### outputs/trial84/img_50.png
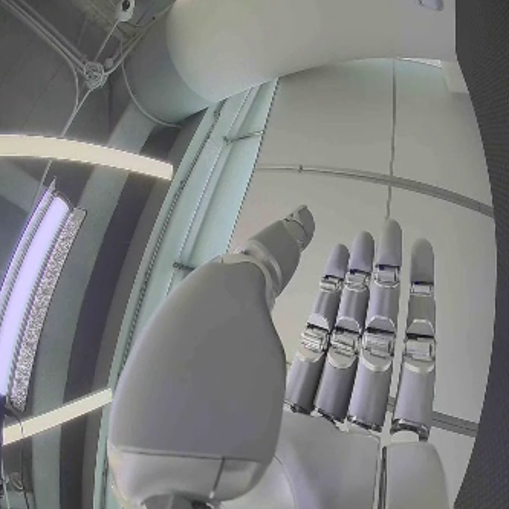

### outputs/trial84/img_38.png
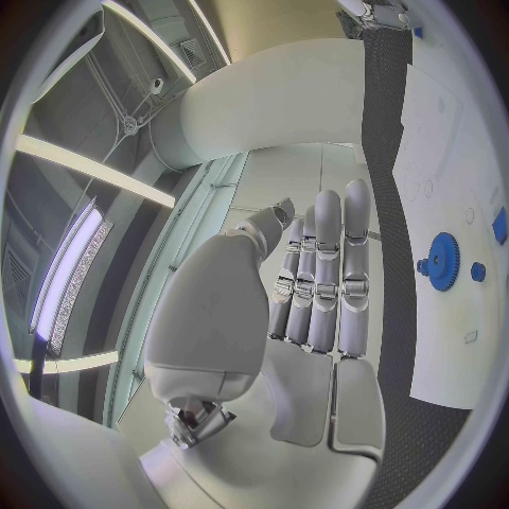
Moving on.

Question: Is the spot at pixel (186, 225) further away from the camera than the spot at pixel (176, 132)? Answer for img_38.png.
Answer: yep

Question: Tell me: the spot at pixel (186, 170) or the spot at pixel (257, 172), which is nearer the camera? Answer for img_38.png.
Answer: the spot at pixel (257, 172)

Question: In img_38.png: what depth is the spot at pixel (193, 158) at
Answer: 1.54 metres

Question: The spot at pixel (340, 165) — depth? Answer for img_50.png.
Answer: 1.13 metres

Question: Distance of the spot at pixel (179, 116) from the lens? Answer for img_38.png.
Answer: 1.13 metres

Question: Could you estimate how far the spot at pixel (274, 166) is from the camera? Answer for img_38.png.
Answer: 1.61 metres

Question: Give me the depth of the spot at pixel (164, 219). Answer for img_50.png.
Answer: 1.66 metres

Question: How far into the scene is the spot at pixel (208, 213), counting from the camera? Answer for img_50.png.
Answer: 1.87 metres

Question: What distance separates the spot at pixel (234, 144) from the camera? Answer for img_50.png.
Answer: 2.02 metres

